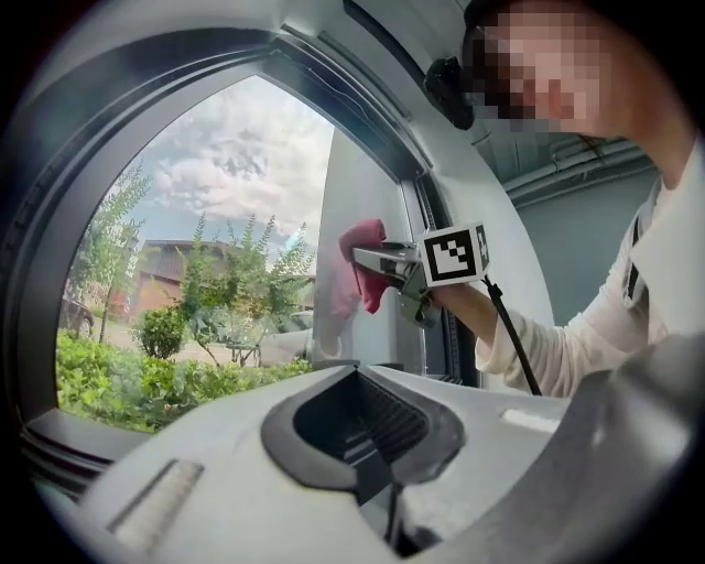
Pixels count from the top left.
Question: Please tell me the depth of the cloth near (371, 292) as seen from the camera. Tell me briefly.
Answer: 28.8 centimetres, roughly.

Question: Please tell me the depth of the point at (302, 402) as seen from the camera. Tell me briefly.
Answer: 6.1 centimetres, roughly.

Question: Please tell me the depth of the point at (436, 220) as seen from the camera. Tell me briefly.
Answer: 52.2 centimetres, roughly.

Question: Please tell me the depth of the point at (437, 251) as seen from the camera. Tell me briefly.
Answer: 17.8 centimetres, roughly.

